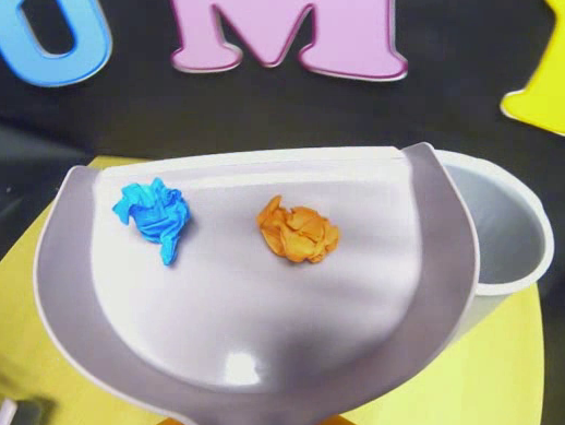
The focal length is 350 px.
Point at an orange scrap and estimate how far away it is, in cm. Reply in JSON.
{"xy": [298, 229], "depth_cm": 16.6}
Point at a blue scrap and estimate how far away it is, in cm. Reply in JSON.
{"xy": [153, 213], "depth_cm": 17.6}
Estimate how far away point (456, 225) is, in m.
0.130
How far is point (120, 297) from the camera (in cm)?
16.2
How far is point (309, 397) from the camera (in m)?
0.129
